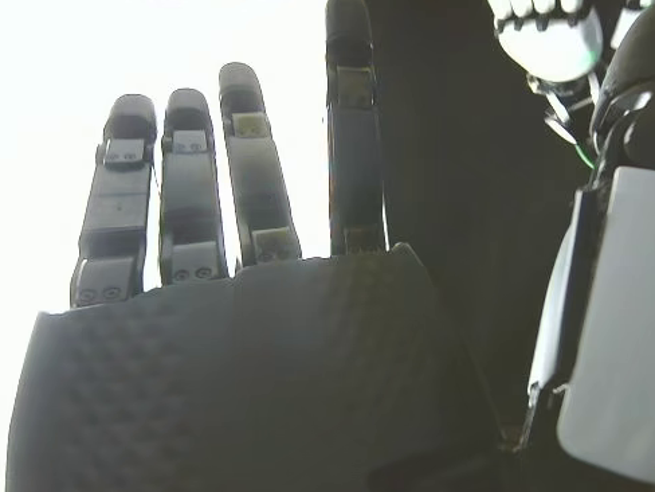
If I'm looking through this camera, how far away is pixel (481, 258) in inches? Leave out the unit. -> 34.4
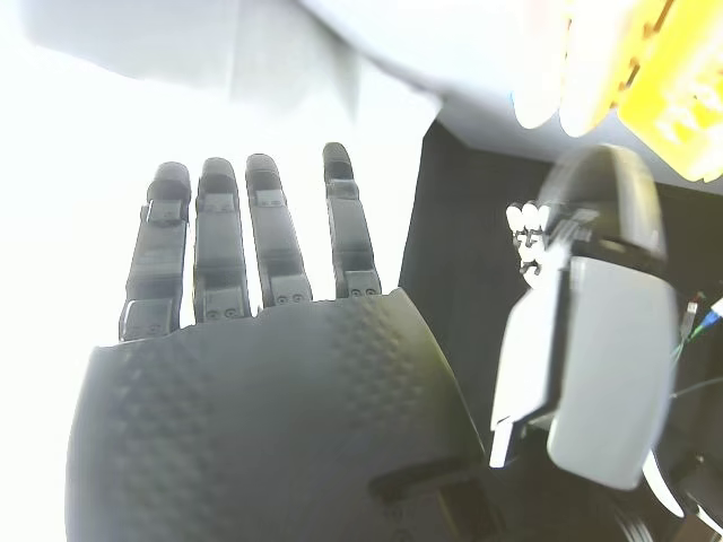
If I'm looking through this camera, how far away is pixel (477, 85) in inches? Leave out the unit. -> 17.7
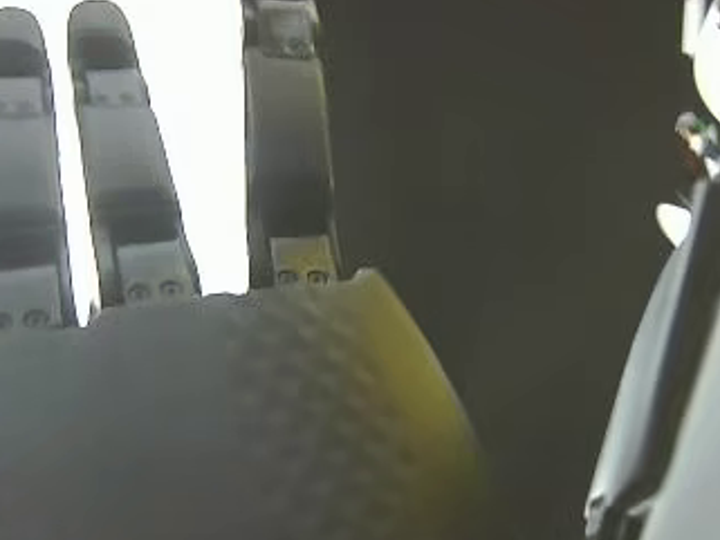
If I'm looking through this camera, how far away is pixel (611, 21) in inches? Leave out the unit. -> 30.2
